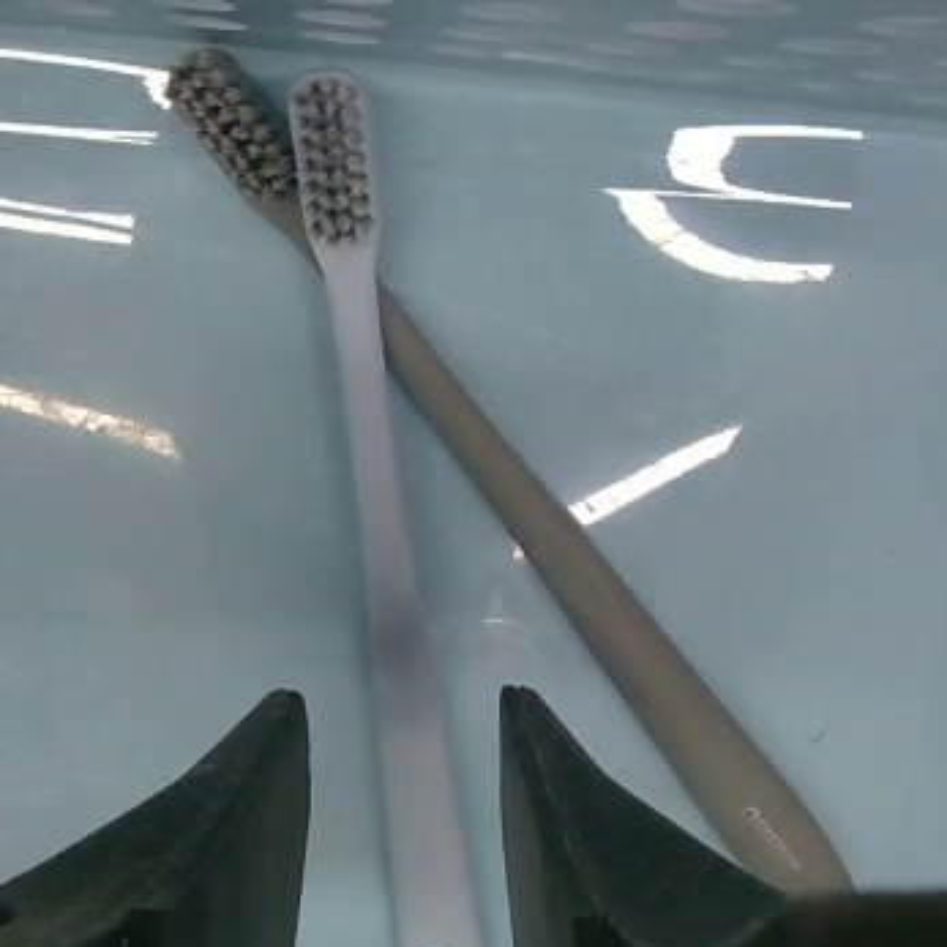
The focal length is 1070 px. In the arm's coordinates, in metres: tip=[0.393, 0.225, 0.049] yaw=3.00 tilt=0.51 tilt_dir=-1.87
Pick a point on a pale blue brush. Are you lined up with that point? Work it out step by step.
Pale blue brush: pixel (386, 599)
Going straight down, the gripper lands at: (395, 639)
Gap right in the image ≈ -0.001 m
Gap up in the image ≈ 0.007 m
Image right, in the arm's axes = (cos(yaw), sin(yaw)) = (cos(3.00), sin(3.00)) = (-0.990, 0.141)
Image up, in the arm's axes = (-sin(yaw), cos(yaw)) = (-0.141, -0.990)
Move = gap right × image right + gap up × image up = -0.001 × (-0.990, 0.141) + 0.007 × (-0.141, -0.990) = (0.000, -0.007) m
New position = tip + move = (0.393, 0.225) + (0.000, -0.007) = (0.393, 0.218) m
Length of the move = √(0.000² + (-0.007)²) = 0.007 m
Lined up (within 0.02 m)? 0.007 < 0.02, so yes
